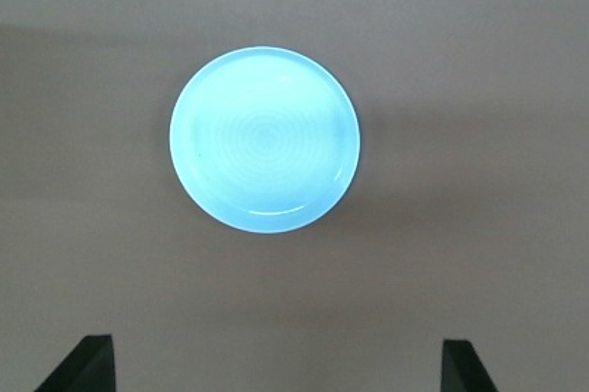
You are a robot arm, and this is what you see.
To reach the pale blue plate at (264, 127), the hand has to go left.
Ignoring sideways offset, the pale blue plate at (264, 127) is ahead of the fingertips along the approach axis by 16 inches.
